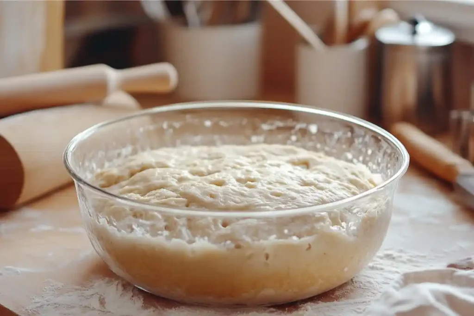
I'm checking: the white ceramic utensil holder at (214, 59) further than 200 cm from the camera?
No
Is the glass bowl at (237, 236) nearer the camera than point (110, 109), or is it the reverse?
Looks like the glass bowl at (237, 236).
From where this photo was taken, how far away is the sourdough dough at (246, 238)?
Its depth is about 81.6 cm.
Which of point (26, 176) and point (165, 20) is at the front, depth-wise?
Point (26, 176), it seems.
